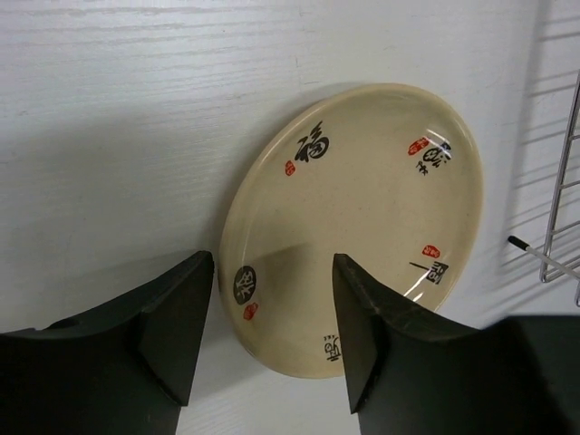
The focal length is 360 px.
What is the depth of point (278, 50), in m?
0.140
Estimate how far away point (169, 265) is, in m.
0.152
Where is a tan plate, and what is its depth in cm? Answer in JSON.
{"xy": [372, 177], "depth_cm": 17.4}
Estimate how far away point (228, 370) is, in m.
0.186
